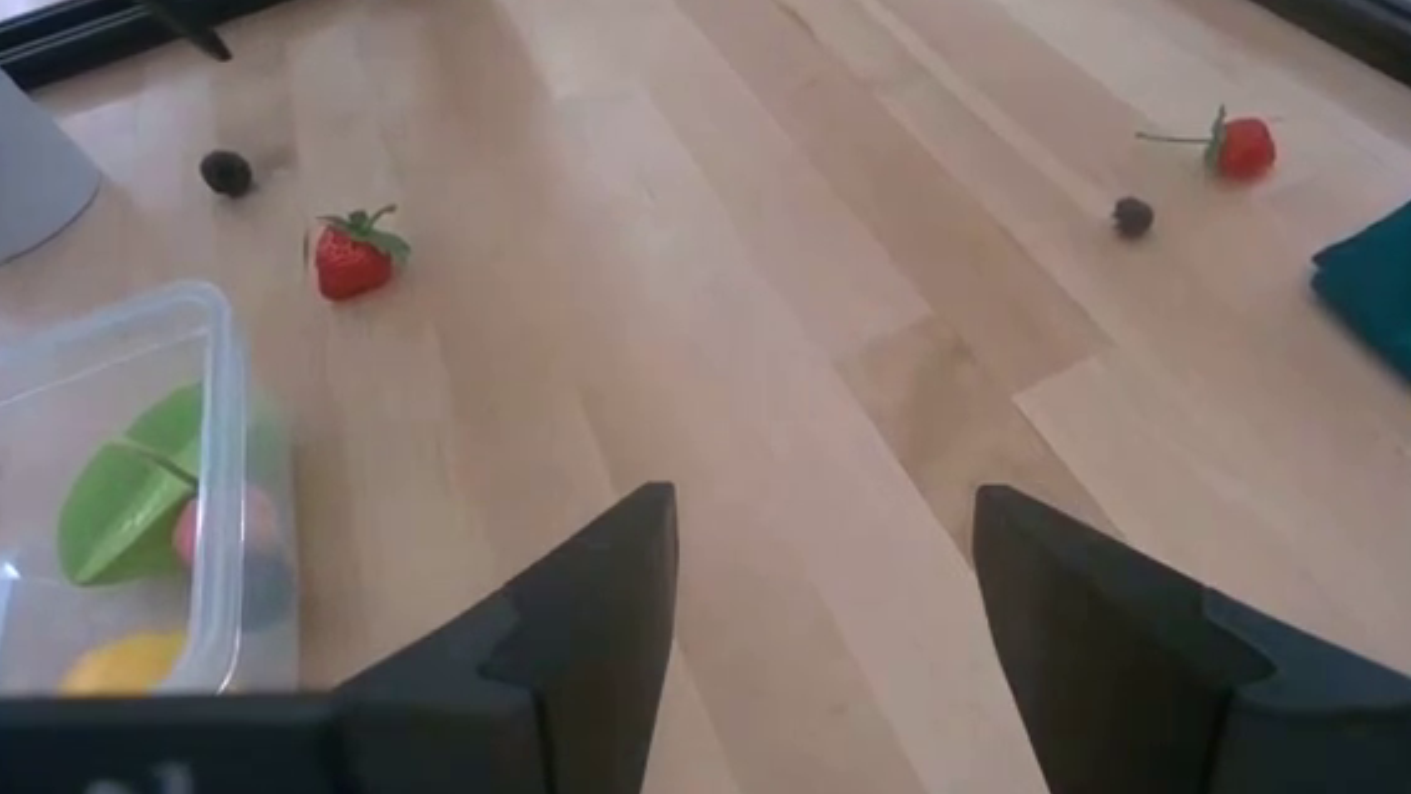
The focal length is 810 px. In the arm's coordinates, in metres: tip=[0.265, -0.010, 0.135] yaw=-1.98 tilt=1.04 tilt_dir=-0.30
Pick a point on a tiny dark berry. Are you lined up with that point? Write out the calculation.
Tiny dark berry: at (1131, 215)
Where the gripper would land if lowered straight down: (902, 778)
Error right in the image ≈ 0.112 m
Error up in the image ≈ 0.202 m
Image right, in the arm's axes = (cos(yaw), sin(yaw)) = (cos(-1.98), sin(-1.98)) = (-0.398, -0.917)
Image up, in the arm's axes = (-sin(yaw), cos(yaw)) = (0.917, -0.398)
Move = error right × image right + error up × image up = 0.112 × (-0.398, -0.917) + 0.202 × (0.917, -0.398) = (0.141, -0.183) m
New position = tip + move = (0.265, -0.010) + (0.141, -0.183) = (0.406, -0.193) m
Length of the move = √(0.141² + (-0.183)²) = 0.231 m
Lined up (within 0.02 m)? 0.231 ≥ 0.02, so no
